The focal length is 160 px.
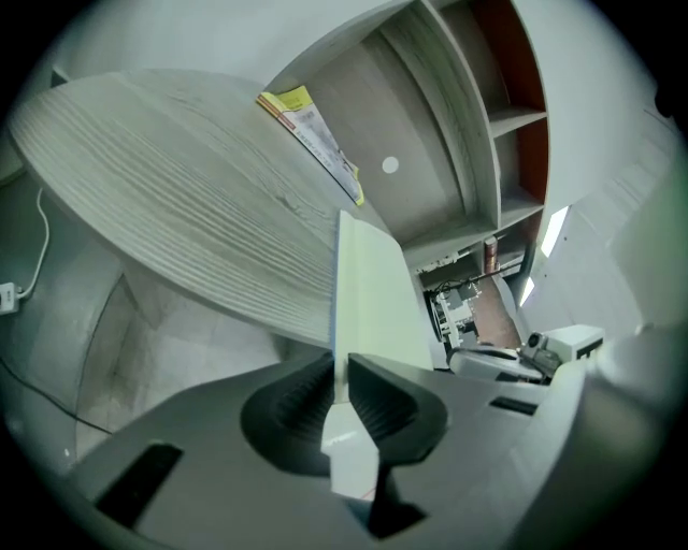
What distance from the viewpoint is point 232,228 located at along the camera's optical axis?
0.078 metres

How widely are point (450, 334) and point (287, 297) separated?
2.667 meters

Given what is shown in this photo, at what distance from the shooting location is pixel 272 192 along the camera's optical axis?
0.117 m

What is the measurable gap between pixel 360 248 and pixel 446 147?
0.435m

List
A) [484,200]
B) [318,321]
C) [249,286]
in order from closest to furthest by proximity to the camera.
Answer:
[249,286]
[318,321]
[484,200]

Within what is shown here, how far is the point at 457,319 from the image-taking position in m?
2.104

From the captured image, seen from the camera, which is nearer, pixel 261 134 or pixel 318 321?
pixel 318 321

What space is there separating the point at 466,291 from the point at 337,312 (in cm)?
284.3

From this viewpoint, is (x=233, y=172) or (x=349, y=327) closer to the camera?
(x=233, y=172)

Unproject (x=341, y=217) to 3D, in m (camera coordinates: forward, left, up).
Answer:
(0.201, 0.000, 0.073)

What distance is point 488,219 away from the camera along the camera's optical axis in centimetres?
41.4

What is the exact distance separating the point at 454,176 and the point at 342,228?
47.2 centimetres

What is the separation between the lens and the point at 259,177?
110 millimetres

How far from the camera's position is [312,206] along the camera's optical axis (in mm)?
160

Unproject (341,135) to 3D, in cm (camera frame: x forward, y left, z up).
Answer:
(33.8, 0.0, 35.0)

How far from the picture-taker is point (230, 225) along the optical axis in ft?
0.255

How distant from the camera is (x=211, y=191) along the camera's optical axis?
72 millimetres

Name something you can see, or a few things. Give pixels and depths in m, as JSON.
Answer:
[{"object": "notebook", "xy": [371, 289], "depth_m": 0.168}]
